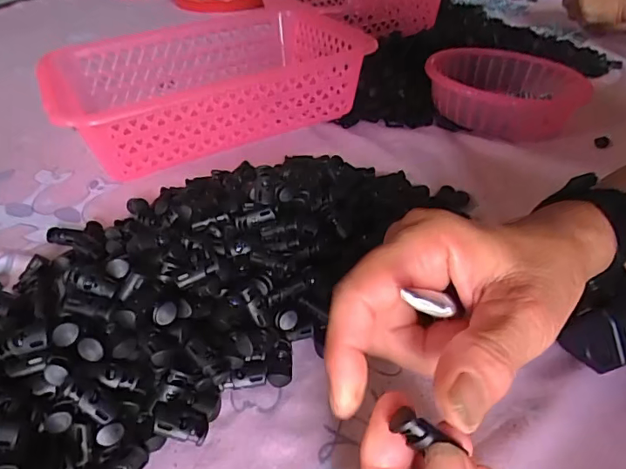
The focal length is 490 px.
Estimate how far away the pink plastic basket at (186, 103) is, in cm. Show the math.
Opposite edges: (46, 112), (377, 47)
True size: about 36.0 cm
Apparent size = sqrt((377 - 46)^2 + (112 - 47)^2) = 337 px
Depth = focal length * true size / apparent size = 490 * 36.0 / 337 = 52.3 cm
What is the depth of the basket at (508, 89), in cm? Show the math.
Opposite edges: (424, 63), (590, 97)
True size: about 18.7 cm
Apparent size = sqrt((590 - 424)^2 + (97 - 63)^2) = 169 px
Depth = focal length * true size / apparent size = 490 * 18.7 / 169 = 54.2 cm
